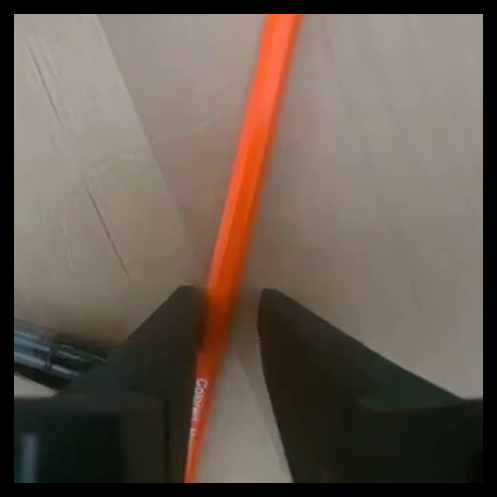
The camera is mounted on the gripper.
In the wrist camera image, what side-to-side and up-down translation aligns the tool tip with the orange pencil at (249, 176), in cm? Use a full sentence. To aim the arm at the orange pencil at (249, 176), jog it 0.3 centimetres right and 3.5 centimetres up.
